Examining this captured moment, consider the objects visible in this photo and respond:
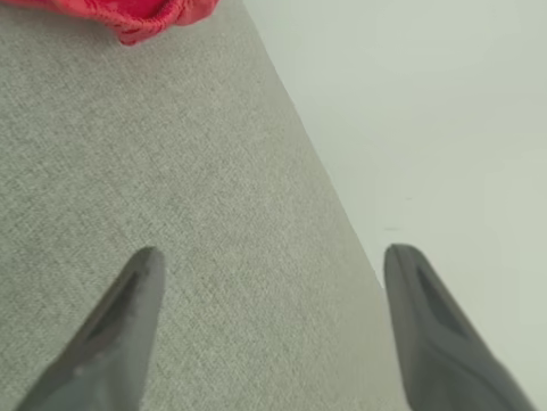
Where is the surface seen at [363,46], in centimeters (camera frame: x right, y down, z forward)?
(9.7, -17.0, 60.9)

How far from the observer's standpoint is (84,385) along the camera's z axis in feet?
0.256

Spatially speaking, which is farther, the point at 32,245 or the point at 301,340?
the point at 301,340

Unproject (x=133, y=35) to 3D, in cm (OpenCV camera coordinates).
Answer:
(-5.2, -6.4, 21.3)

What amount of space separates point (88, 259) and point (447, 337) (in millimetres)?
140

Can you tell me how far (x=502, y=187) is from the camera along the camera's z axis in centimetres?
64.6

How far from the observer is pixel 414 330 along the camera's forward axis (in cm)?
8.5

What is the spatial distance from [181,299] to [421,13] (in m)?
0.471

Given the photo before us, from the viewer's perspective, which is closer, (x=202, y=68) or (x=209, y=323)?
(x=209, y=323)

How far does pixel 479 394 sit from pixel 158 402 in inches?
5.86

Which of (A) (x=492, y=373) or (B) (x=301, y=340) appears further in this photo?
(B) (x=301, y=340)

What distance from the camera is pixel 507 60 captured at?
0.589m

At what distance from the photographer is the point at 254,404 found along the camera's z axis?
24.2 centimetres

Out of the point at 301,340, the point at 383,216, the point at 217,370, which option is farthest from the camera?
the point at 383,216

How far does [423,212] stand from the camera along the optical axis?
26.68 inches

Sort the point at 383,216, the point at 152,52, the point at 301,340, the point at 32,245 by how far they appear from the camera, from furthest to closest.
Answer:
the point at 383,216, the point at 301,340, the point at 152,52, the point at 32,245

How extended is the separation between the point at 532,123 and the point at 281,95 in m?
0.336

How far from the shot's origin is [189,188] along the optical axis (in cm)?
25.1

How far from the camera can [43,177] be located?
0.184 meters

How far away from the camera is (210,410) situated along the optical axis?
0.710 ft

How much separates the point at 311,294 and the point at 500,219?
1.366 ft

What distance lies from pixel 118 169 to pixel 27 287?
0.064 metres

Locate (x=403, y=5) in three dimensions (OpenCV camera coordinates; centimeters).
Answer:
(13.3, -20.5, 58.4)
